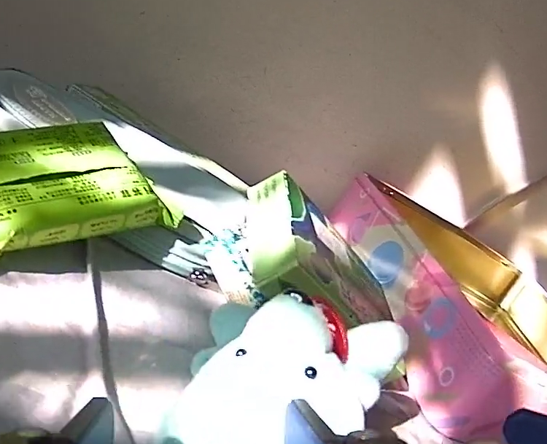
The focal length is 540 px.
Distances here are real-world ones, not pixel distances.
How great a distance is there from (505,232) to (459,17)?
11.41 inches

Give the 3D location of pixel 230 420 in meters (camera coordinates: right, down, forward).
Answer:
(-0.014, 0.070, 0.183)

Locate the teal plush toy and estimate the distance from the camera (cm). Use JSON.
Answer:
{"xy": [268, 391], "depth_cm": 18.6}

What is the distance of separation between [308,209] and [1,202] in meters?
0.17

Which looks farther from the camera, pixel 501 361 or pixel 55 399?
pixel 501 361

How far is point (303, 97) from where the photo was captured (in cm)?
53.1

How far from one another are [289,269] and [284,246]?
15 mm

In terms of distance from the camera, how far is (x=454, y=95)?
0.56m

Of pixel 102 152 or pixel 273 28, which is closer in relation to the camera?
pixel 102 152

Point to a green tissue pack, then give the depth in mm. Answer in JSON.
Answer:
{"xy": [35, 194], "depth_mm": 244}

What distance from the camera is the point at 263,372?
0.622 feet

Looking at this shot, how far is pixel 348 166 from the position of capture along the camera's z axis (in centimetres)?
58.1

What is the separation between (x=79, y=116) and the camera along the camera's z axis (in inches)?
14.21

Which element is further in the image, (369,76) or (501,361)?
(369,76)

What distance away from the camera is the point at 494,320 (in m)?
0.65

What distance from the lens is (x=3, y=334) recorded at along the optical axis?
0.654ft

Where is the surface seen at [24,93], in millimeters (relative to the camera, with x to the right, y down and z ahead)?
(-165, -91, 336)

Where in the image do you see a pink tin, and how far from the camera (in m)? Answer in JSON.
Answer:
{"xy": [465, 340], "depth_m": 0.333}

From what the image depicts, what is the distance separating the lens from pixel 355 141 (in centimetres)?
56.7

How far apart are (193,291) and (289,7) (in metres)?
0.30
